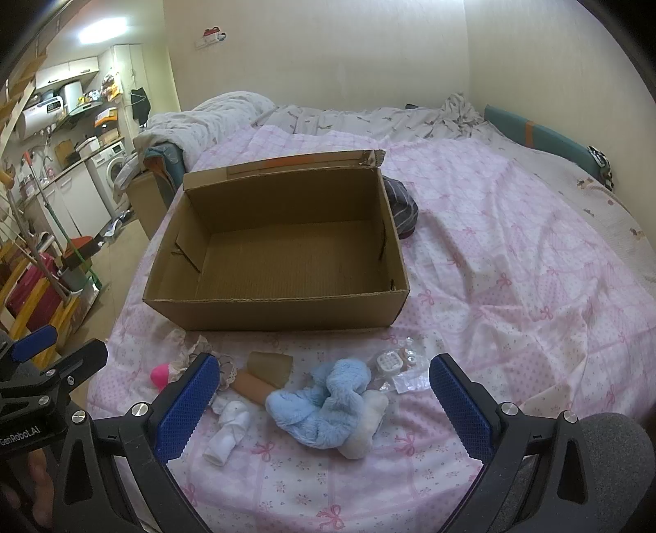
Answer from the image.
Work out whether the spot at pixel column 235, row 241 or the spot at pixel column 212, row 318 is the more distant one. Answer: The spot at pixel column 235, row 241 is the more distant one.
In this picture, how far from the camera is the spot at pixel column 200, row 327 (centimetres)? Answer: 28.9 cm or so.
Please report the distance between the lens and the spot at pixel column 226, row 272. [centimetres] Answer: Approximately 36.2 cm.
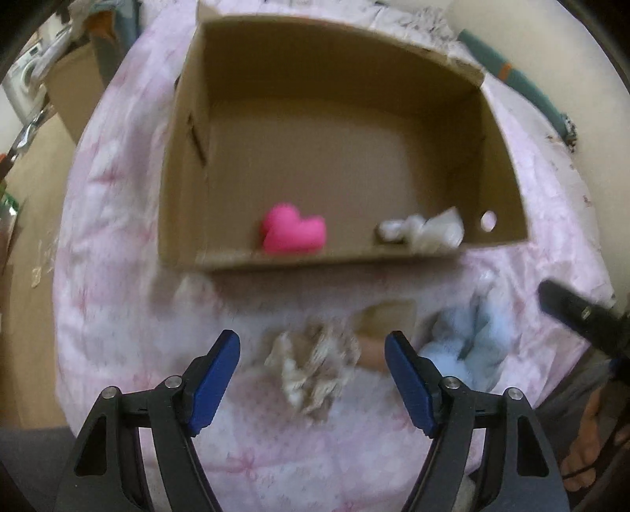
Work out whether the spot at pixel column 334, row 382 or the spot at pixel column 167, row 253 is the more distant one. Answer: The spot at pixel column 334, row 382 is the more distant one.
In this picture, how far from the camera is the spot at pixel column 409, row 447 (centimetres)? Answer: 14.8 cm or so.
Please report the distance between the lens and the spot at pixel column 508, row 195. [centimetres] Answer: Approximately 17.5 cm.
